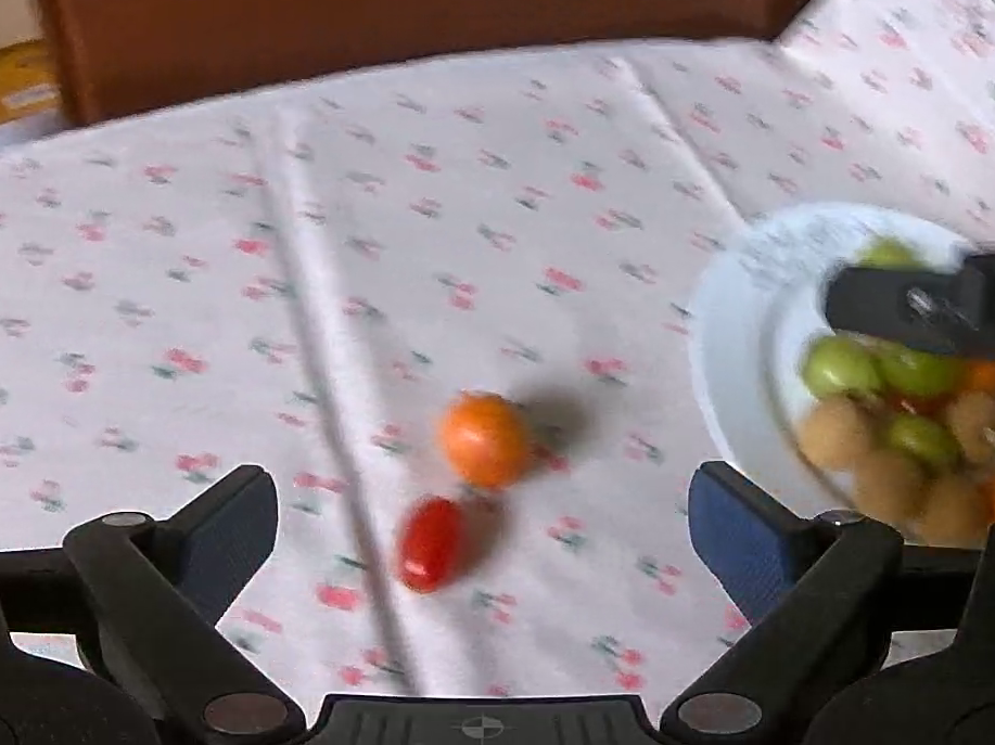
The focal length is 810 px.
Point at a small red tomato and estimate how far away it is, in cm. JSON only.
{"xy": [432, 534], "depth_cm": 24.2}
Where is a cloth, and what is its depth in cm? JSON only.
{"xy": [64, 333], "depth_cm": 29.8}
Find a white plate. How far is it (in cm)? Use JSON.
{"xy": [757, 298], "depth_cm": 32.5}
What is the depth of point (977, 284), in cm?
13.6
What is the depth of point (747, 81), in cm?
44.9
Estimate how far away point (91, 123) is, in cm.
39.2
